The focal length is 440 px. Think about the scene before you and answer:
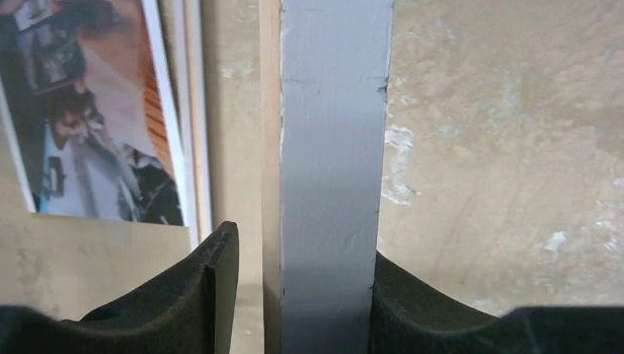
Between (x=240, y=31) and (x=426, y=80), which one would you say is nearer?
(x=426, y=80)

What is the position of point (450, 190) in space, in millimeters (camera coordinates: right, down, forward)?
(97, 9, 316)

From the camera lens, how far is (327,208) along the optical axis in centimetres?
8.5

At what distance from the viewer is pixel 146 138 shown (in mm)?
430

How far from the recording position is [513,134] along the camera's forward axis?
0.29m

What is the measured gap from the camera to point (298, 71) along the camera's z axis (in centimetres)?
7.8

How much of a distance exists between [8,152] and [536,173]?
0.61 m

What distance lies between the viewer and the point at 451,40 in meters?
0.29

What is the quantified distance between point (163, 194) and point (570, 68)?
1.176ft

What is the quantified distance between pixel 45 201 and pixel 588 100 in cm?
57.9

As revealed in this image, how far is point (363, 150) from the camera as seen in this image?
8.3 cm

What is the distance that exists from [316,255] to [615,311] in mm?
58

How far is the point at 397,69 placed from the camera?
309 mm

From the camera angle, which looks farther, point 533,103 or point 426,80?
point 426,80

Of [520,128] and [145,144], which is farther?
[145,144]

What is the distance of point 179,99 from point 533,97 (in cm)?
28.7

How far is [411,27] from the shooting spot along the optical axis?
298 mm

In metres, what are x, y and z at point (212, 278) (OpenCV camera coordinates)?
(-0.022, 0.022, 0.093)

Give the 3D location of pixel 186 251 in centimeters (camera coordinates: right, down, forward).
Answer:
(-13.1, 7.7, 45.2)

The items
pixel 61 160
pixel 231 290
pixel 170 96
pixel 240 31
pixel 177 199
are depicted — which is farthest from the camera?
pixel 61 160

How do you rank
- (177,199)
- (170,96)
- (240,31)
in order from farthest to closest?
1. (177,199)
2. (170,96)
3. (240,31)

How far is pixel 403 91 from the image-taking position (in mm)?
312

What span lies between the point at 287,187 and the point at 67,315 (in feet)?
2.15
